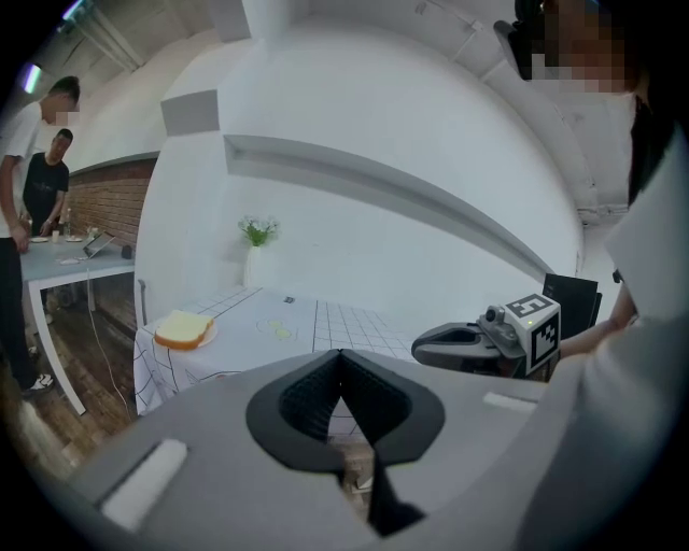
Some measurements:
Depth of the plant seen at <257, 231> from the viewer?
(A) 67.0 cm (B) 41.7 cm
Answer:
A
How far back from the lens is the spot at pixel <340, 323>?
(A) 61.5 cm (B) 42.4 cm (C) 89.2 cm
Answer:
A
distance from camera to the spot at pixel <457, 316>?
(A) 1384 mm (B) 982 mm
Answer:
B
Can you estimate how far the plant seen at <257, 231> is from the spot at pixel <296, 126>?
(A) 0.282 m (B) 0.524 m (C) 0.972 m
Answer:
B
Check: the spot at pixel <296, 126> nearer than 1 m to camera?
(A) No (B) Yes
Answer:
B
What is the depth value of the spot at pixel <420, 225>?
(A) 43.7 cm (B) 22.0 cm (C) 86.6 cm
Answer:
C
